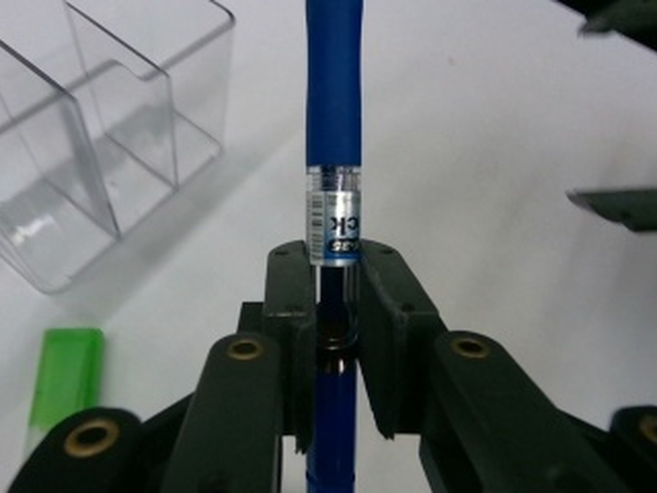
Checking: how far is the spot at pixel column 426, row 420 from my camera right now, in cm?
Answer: 8
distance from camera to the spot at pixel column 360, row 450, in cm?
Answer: 20
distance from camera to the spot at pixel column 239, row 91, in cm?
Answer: 29
